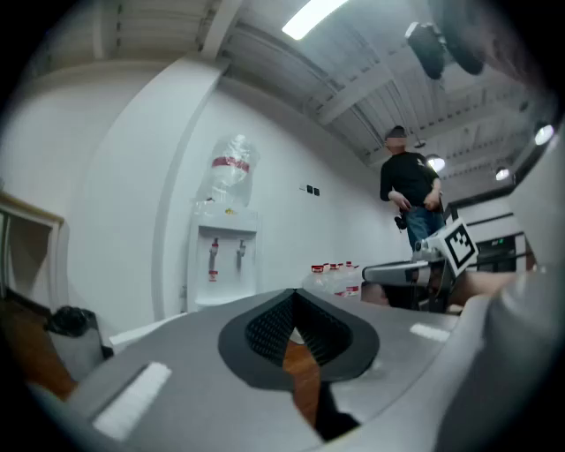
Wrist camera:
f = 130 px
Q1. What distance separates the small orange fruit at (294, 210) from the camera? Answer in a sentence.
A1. I can't find the small orange fruit in this picture.

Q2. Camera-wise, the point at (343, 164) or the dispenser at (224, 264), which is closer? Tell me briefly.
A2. the dispenser at (224, 264)

